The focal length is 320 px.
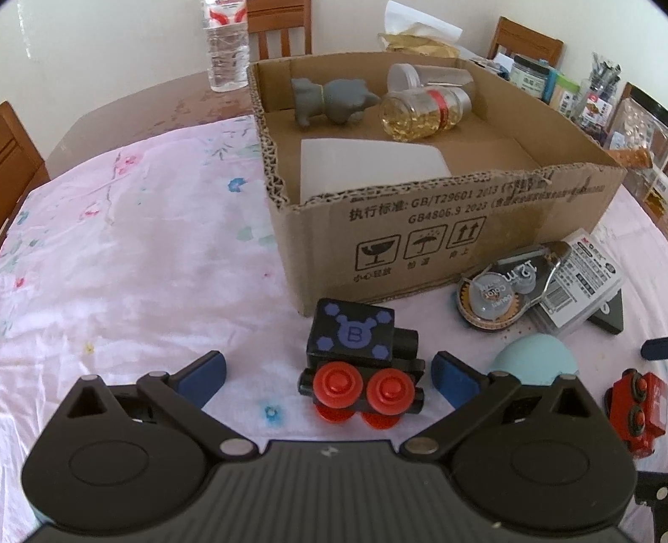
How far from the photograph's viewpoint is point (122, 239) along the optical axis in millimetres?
195

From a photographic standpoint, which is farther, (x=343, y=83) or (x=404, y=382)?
(x=343, y=83)

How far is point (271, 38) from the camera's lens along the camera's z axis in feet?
2.97

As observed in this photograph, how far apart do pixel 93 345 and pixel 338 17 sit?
4.336 feet

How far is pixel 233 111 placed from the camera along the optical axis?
0.33 m

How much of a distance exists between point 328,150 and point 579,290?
17.5cm

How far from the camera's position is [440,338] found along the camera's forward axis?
6.24 inches

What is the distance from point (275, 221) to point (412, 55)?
11.82 inches

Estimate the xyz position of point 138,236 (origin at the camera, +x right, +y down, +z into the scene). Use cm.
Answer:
(-14.2, -2.6, 19.7)

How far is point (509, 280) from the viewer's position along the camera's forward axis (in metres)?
0.16

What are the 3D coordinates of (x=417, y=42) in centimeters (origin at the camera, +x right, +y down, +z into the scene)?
(14.2, -38.6, 41.2)

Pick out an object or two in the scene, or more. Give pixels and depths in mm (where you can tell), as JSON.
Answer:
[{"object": "white container", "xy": [370, 165], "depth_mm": 159}, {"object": "glass jar", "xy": [422, 111]}, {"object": "cardboard box", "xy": [459, 249], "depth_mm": 154}, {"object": "black toy train", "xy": [360, 364], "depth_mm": 124}]

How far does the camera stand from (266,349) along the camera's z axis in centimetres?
15.3

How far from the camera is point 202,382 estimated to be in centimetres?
11.4

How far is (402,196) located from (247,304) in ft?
0.34

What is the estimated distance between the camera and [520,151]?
254 millimetres

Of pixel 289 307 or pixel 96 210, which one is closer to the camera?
pixel 289 307

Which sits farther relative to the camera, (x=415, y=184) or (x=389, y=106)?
(x=389, y=106)
